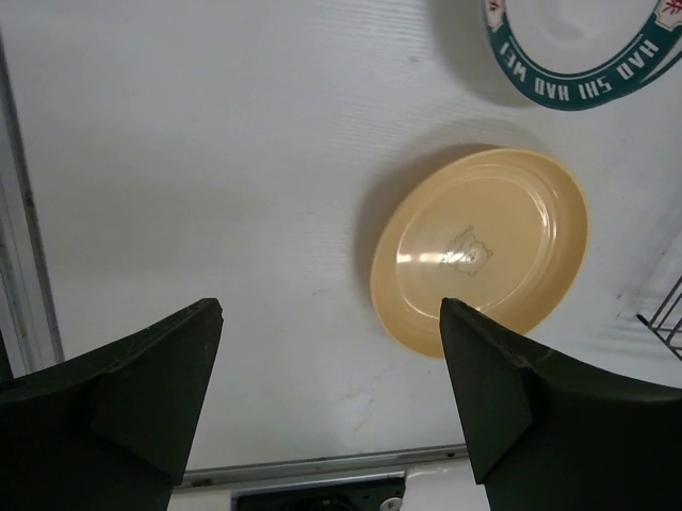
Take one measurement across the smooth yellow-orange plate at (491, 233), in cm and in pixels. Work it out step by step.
Real span: about 19.1 cm
Edges: (370, 281), (587, 218)
Span in pixels = sqrt((587 - 370)^2 + (281 - 218)^2) = 226 px
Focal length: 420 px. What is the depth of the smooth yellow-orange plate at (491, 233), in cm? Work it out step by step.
Depth = focal length * real span / span in pixels = 420 * 19.1 / 226 = 35.5 cm
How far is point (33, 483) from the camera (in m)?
0.07
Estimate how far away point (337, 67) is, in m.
0.28
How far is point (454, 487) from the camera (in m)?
0.53
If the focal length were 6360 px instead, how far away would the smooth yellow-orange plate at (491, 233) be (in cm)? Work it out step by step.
Depth = focal length * real span / span in pixels = 6360 * 19.1 / 226 = 537.5 cm
